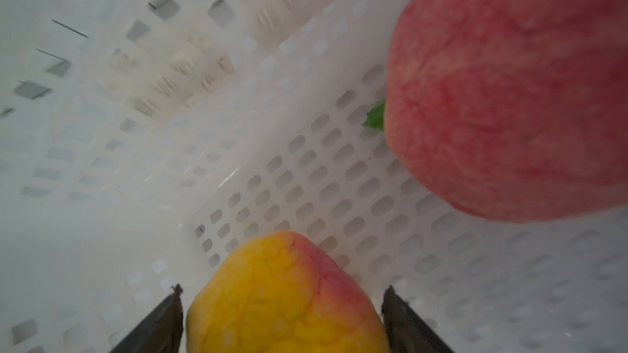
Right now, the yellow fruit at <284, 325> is 30mm from the gripper tips.
